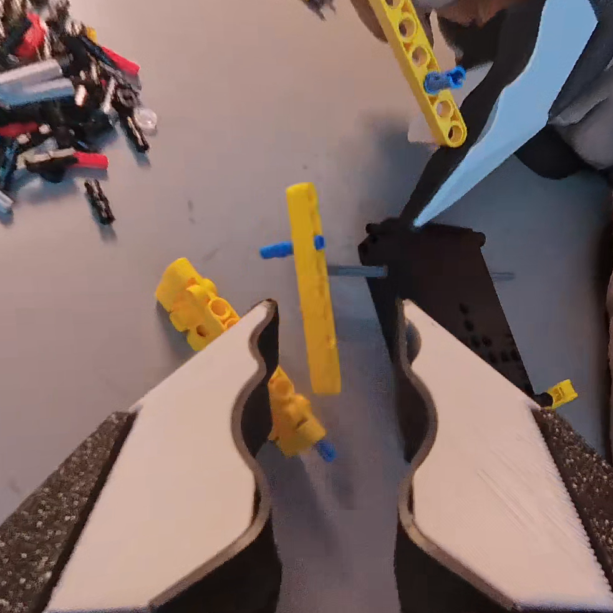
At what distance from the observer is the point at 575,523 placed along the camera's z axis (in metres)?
0.067

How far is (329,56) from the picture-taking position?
0.301m

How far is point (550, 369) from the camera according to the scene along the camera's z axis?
27.2cm

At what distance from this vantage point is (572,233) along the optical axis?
352mm

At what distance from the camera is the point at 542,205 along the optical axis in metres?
0.350

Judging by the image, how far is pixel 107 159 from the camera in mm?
200

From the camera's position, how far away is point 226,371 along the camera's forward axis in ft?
0.349
